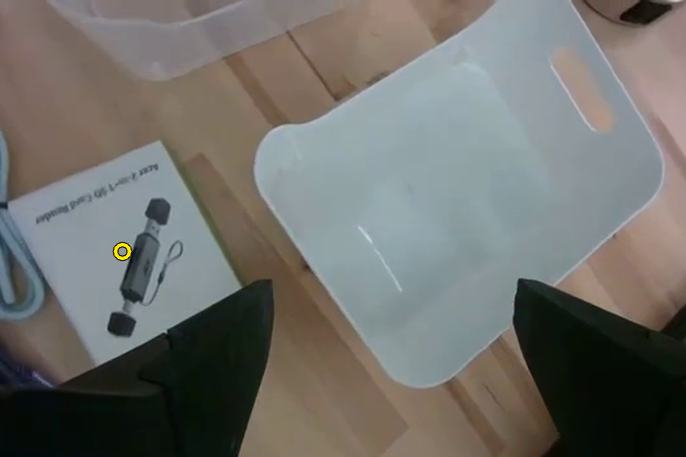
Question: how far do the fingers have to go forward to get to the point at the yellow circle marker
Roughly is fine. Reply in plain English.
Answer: Along the gripper's pointing direction, the point at the yellow circle marker lies ahead of the fingertips by 0.11 meters.

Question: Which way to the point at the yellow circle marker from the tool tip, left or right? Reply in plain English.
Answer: The point at the yellow circle marker is positioned to the gripper's left.

